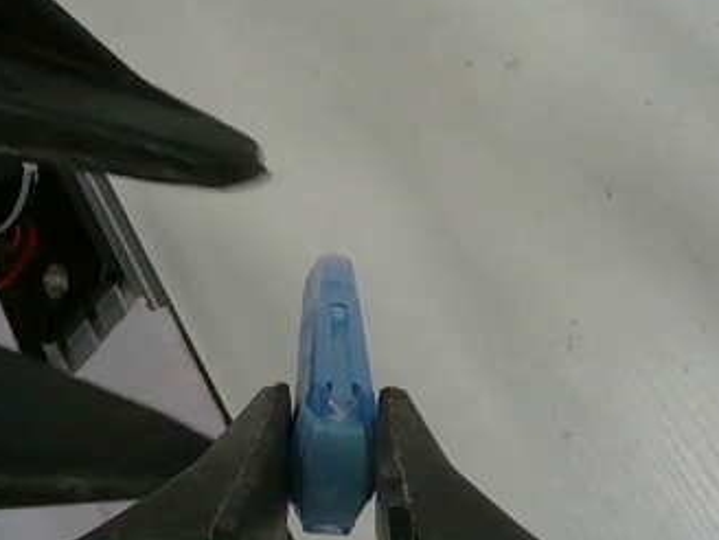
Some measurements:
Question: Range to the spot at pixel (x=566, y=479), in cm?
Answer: 31.2 centimetres.

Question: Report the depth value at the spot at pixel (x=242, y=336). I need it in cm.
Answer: 40.7 centimetres.

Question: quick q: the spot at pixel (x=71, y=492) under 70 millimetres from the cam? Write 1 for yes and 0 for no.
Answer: 0

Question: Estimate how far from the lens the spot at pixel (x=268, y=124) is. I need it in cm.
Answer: 41.0 centimetres.

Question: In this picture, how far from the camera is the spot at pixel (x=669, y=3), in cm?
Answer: 30.6 centimetres.

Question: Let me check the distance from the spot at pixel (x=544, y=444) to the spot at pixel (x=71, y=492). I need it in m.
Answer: 0.213 metres.

